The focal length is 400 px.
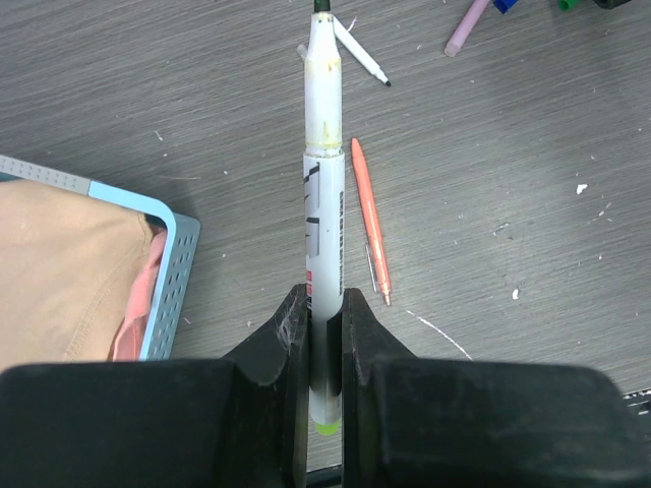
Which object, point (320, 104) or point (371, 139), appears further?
point (371, 139)

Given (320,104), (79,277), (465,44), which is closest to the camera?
(320,104)

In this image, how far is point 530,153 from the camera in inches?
13.34

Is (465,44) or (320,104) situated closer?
(320,104)

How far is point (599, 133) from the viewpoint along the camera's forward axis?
33.6 centimetres

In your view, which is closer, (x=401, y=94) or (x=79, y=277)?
(x=79, y=277)

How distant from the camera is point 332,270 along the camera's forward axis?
0.345 feet

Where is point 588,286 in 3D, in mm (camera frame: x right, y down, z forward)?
(231, 36, 347)

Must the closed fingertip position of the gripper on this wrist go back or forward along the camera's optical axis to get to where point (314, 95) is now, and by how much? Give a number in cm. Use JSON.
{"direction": "back", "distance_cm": 6.3}

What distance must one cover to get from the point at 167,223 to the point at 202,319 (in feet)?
0.403

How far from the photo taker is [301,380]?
3.77 inches

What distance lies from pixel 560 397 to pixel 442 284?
329 mm

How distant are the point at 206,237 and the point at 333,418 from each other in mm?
266

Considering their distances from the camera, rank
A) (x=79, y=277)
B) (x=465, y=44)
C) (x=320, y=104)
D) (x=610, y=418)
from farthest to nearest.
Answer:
(x=465, y=44) > (x=79, y=277) > (x=320, y=104) > (x=610, y=418)

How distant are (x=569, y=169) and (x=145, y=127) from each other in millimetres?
369

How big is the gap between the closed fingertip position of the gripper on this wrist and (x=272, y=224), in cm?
21.0

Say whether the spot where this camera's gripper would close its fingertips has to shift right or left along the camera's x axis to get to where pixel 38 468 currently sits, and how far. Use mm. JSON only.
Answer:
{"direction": "left", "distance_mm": 20}

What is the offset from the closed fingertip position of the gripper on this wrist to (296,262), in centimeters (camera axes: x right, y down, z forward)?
(-2.4, -0.2, 20.4)

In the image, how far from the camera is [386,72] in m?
0.337

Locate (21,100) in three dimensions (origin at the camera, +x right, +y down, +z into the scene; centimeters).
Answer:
(-26.9, -12.9, 34.9)

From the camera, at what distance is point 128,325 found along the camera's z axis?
266 millimetres

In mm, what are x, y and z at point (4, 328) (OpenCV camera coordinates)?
(-239, 62, 294)

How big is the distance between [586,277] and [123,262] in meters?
0.381

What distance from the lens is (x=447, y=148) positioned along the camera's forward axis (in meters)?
0.341

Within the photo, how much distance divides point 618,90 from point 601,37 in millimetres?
47

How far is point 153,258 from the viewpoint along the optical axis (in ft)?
0.894

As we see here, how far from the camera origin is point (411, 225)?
1.139 ft
